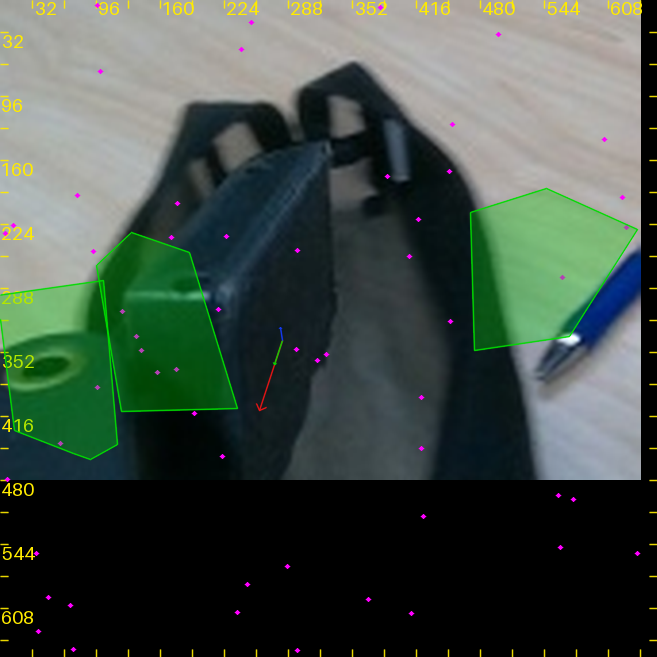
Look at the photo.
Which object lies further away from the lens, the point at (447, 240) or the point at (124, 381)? point at (447, 240)
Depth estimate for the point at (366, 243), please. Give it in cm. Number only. 29.7
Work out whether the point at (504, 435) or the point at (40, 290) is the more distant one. point at (40, 290)
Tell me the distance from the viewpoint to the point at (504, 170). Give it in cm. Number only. 31.3
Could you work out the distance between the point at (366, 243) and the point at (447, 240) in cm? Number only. 2.9
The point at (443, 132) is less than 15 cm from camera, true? No
